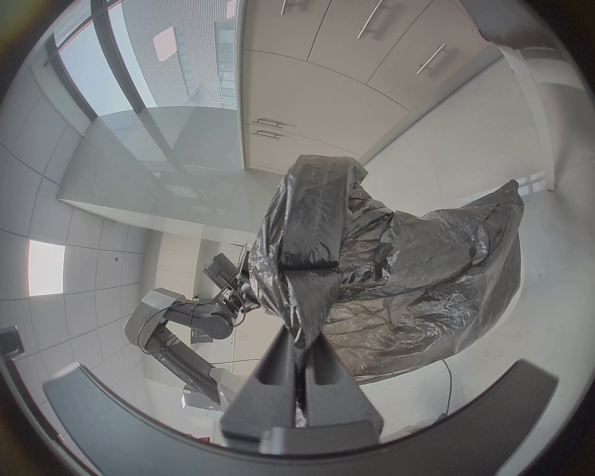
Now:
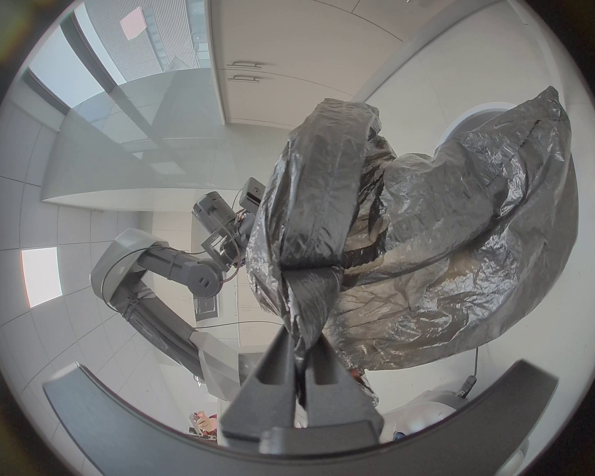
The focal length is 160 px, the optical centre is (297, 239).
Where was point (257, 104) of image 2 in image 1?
[275, 156]
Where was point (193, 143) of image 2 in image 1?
[214, 182]
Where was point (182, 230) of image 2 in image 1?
[189, 253]
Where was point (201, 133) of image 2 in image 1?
[221, 174]
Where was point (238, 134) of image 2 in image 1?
[255, 179]
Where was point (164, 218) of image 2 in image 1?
[173, 238]
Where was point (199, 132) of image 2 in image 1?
[220, 173]
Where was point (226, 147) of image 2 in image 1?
[244, 190]
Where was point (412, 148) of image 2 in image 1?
[408, 213]
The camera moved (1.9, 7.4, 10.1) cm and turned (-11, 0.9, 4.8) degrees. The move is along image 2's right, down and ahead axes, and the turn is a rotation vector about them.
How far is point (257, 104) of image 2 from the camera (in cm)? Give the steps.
Same point in image 1: (275, 156)
Lens distortion: too large to triangulate
Depth by eye ~ 70.8 cm
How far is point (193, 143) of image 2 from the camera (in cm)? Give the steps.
Same point in image 1: (214, 182)
Lens distortion: too large to triangulate
Depth by eye ~ 79.3 cm
